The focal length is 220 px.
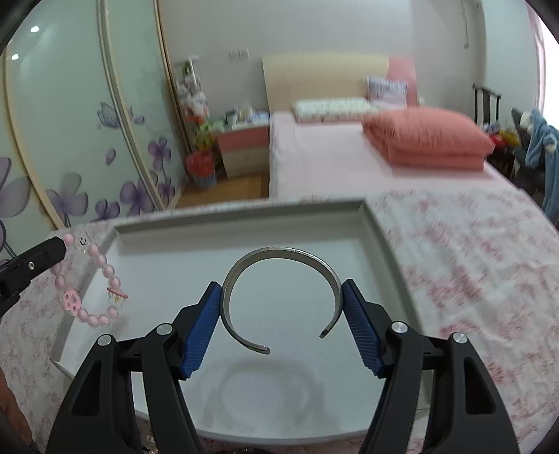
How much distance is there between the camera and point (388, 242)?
0.551 feet

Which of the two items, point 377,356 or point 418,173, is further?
point 418,173

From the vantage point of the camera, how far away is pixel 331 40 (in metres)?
1.414

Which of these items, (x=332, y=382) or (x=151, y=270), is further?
(x=151, y=270)

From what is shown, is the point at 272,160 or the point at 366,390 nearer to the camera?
the point at 366,390

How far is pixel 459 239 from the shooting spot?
7.68 inches

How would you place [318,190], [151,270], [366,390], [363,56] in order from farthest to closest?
[363,56], [318,190], [151,270], [366,390]

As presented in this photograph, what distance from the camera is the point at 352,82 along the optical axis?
1614mm

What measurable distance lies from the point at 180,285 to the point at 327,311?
14.1cm

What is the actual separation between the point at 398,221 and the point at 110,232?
369mm

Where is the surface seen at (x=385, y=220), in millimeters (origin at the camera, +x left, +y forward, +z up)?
(-123, 238, 8)

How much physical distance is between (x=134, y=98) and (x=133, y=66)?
28.8cm

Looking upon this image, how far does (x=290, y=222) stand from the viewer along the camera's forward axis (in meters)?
0.234

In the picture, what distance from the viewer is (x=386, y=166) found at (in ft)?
3.091

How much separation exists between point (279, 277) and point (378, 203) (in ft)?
0.528

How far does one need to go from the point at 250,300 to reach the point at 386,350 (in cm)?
13.7

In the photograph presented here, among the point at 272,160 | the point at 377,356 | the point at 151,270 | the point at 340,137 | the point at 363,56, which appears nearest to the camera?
the point at 377,356

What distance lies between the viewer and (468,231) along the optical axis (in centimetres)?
20.1

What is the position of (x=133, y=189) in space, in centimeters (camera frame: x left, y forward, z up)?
(96.8, 122.4, 24.5)

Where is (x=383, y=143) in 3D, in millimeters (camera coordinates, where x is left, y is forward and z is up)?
(-551, 1032, 446)

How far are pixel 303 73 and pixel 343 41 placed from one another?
0.531m

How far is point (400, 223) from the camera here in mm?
230

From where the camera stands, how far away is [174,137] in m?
1.757
